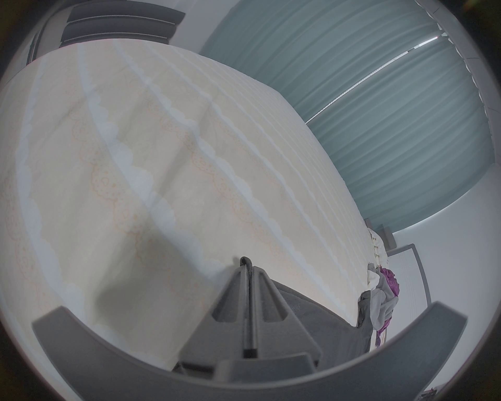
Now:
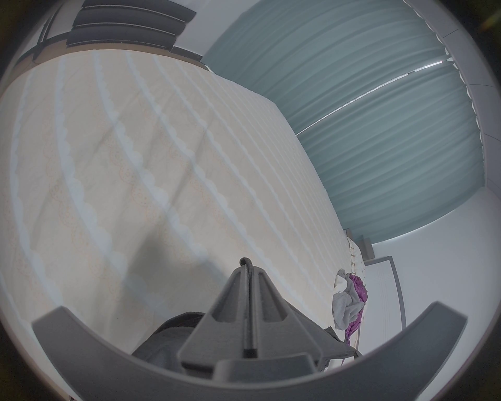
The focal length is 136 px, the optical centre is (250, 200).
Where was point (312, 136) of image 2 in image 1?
[322, 124]
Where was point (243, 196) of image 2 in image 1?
[270, 182]
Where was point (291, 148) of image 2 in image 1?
[305, 134]
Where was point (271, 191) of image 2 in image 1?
[298, 177]
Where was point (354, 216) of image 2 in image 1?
[373, 204]
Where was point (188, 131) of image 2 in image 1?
[187, 101]
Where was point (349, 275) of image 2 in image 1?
[380, 268]
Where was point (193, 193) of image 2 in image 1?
[198, 176]
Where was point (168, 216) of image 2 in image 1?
[154, 214]
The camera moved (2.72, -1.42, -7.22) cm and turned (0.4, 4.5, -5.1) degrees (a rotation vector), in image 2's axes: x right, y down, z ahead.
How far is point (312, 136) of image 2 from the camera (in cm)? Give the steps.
In image 1: (322, 124)
Lens distortion: too large to triangulate
Depth by eye ≈ 125.9 cm
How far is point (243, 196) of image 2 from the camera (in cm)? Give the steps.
In image 1: (270, 182)
Lens distortion: small
Without the rotation = (270, 182) rotated by (-0.4, -4.5, 5.1) degrees = (261, 184)
Shift in x = 261 - 243 = 18 px
Pixels from centre = 261 - 250 = 11 px
Depth = (focal length × move right - pixels from centre × move ahead) / shift = (136 × 2.72 - 11 × (-7.22)) / 18 = (369.92 - (-79.42)) / 18 = 449.34 / 18 = 25.0 cm
